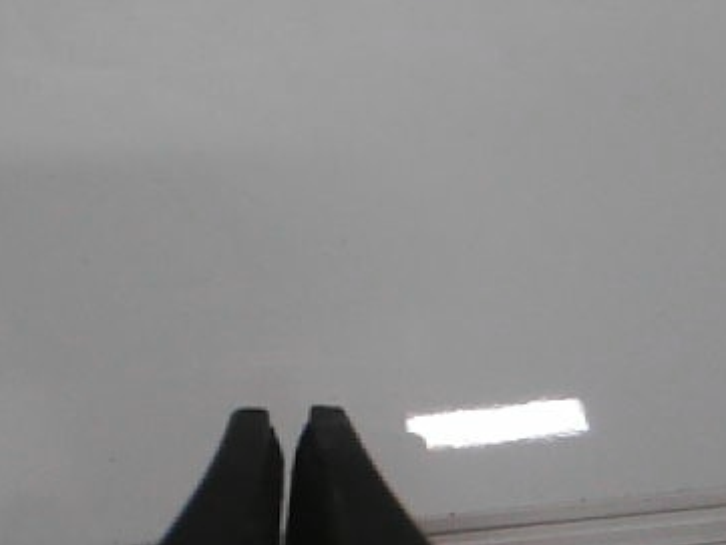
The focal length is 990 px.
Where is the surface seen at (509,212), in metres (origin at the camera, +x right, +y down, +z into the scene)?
(0.023, -0.010, 0.159)

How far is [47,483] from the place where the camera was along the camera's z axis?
6.16 inches

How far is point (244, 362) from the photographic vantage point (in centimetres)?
15.7

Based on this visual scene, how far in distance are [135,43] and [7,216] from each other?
0.035m

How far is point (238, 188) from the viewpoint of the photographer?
15.8cm

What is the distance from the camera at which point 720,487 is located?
15.6cm

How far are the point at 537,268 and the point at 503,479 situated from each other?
3.3 cm

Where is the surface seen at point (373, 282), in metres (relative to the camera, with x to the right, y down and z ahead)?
(0.002, 0.002, 0.157)

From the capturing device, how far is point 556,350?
15.7cm

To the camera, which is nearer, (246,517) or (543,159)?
(246,517)

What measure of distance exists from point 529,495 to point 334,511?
0.236ft

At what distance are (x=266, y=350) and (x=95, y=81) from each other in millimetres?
52

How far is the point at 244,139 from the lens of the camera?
158 millimetres

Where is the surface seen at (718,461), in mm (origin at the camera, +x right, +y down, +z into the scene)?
(53, 28, 156)

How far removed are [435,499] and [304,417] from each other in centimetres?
2.3

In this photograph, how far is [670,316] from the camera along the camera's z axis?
15.9 centimetres

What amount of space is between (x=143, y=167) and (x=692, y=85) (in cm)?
8.9

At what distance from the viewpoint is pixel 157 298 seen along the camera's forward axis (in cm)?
15.7

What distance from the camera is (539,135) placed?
0.160m

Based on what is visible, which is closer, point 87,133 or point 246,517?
point 246,517

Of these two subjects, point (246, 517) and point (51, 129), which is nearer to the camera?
point (246, 517)
